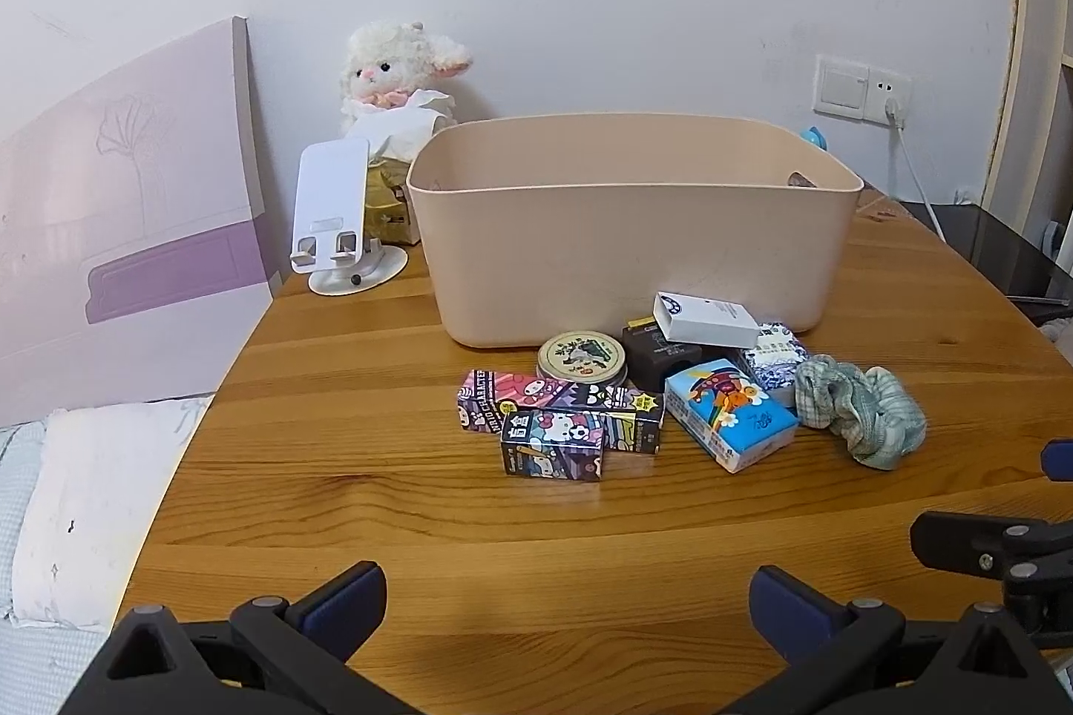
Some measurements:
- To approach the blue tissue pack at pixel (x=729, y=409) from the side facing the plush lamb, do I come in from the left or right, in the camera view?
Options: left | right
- left
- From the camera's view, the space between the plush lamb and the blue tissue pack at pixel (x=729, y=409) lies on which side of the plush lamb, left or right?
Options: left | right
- right
